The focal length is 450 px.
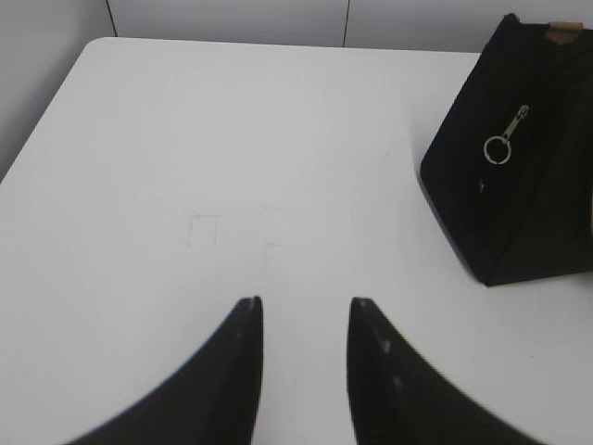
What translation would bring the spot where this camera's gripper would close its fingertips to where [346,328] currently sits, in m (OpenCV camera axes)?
(0.038, 0.069, 0.270)

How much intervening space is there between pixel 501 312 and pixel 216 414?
1.272 ft

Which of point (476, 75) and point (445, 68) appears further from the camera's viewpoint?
point (445, 68)

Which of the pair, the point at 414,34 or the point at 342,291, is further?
the point at 414,34

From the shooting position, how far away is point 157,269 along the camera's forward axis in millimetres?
429

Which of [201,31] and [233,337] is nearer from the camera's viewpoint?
[233,337]

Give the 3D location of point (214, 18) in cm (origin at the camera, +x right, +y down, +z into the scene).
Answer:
(-13.7, -31.0, 74.1)

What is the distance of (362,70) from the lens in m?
0.677

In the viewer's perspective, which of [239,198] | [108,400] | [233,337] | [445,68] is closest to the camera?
[233,337]

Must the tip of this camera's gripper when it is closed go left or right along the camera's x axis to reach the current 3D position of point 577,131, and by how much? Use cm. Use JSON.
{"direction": "right", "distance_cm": 18.3}

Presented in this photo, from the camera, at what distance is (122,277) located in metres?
0.423

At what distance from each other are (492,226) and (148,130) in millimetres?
415

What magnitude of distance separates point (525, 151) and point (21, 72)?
1.884 ft

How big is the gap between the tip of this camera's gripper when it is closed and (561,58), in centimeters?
28.1

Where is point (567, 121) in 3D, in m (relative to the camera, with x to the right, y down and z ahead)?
(0.178, -0.058, 0.304)

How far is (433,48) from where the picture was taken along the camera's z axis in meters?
0.755

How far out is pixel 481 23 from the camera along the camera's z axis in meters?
0.721

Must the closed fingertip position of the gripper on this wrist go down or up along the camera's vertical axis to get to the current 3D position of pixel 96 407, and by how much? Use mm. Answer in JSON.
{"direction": "down", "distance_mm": 116}

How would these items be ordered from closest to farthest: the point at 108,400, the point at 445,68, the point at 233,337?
1. the point at 233,337
2. the point at 108,400
3. the point at 445,68

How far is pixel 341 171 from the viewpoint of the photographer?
0.526m

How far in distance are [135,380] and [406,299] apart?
0.236 m

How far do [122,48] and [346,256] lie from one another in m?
0.517

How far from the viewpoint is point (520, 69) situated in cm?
33.6

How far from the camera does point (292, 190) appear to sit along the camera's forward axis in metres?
0.505

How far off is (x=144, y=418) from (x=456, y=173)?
406 millimetres

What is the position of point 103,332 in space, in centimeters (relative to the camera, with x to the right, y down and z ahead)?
(-16.5, 10.3, 38.6)

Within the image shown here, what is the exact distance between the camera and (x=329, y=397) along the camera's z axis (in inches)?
13.81
